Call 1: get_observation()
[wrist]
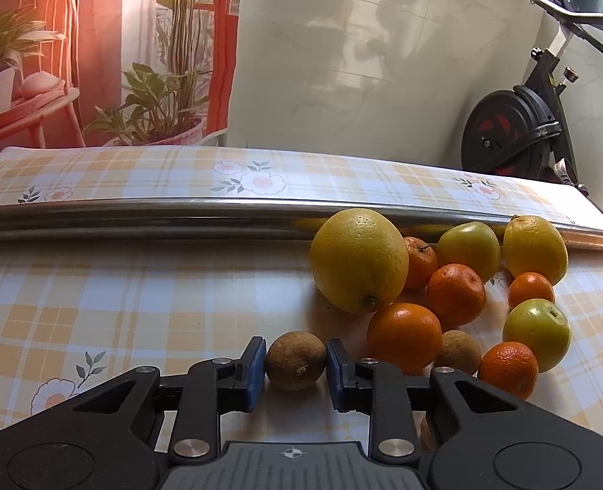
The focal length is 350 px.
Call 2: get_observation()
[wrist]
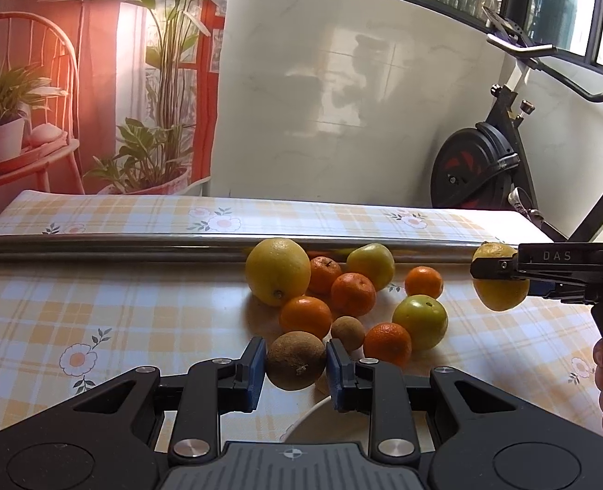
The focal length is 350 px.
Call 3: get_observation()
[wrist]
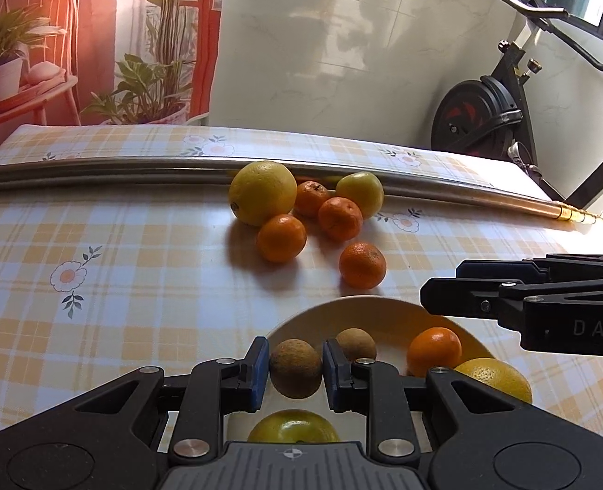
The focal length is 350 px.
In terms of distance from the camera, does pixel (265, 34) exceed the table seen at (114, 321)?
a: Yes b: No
a
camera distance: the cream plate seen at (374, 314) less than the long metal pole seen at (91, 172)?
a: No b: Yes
b
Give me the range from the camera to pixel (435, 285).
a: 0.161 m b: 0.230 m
a
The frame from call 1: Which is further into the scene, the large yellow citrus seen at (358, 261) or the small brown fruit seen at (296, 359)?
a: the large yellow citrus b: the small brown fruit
a
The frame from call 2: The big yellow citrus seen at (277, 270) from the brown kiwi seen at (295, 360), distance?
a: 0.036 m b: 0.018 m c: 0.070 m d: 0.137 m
d
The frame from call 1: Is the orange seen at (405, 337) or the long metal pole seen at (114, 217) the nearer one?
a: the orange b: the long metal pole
a
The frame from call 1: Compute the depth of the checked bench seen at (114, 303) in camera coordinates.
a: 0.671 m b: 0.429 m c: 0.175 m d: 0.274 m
c
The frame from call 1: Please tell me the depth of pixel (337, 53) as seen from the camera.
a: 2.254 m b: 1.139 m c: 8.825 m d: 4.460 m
b
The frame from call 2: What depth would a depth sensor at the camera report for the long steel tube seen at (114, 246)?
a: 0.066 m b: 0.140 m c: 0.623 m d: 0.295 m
d
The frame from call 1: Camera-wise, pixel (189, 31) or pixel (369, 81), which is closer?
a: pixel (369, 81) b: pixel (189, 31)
b
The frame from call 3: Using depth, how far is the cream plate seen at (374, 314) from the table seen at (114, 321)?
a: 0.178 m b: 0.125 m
a
